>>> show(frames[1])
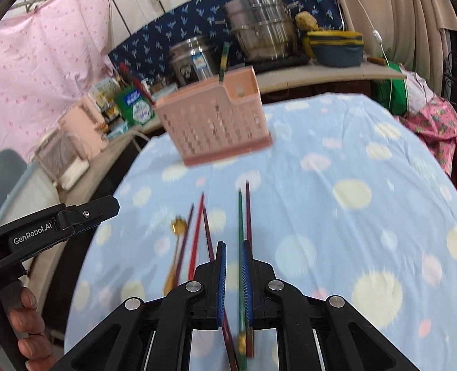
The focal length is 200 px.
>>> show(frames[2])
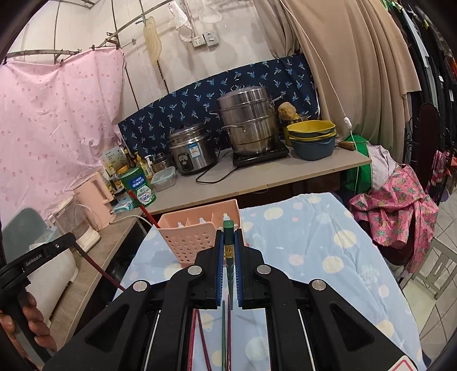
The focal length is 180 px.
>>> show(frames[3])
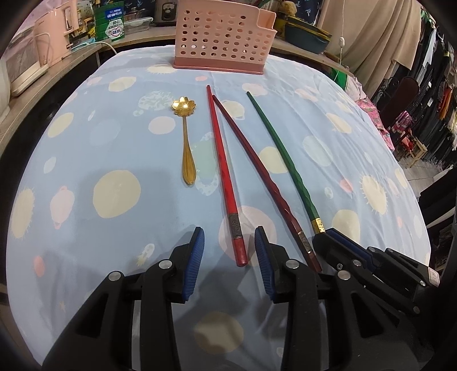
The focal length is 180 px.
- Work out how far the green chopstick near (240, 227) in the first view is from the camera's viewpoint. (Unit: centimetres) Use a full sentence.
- The green chopstick near (240, 227) in the first view is at a depth of 25.0 cm.
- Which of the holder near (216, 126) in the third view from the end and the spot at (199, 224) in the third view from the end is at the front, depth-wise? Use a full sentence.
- When the holder near (216, 126) in the third view from the end and the spot at (199, 224) in the third view from the end are compared by distance to the camera, the closer is the spot at (199, 224) in the third view from the end.
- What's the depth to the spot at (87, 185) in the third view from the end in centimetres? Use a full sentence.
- The spot at (87, 185) in the third view from the end has a depth from the camera of 47.0 cm.
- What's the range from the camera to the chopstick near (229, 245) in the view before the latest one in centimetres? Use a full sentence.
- The chopstick near (229, 245) in the view before the latest one lies at roughly 11.8 cm from the camera.
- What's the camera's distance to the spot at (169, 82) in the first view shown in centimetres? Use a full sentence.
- The spot at (169, 82) in the first view shown has a depth from the camera of 100.4 cm.
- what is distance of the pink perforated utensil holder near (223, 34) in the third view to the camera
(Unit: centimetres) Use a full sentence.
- Seen from the camera, the pink perforated utensil holder near (223, 34) in the third view lies at a depth of 22.3 cm.
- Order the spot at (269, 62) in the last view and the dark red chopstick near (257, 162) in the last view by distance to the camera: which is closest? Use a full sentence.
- Between the dark red chopstick near (257, 162) in the last view and the spot at (269, 62) in the last view, the nearer to the camera turns out to be the dark red chopstick near (257, 162) in the last view.
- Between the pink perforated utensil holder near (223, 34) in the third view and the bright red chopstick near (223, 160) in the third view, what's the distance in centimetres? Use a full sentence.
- The distance of the pink perforated utensil holder near (223, 34) in the third view from the bright red chopstick near (223, 160) in the third view is about 24.7 cm.
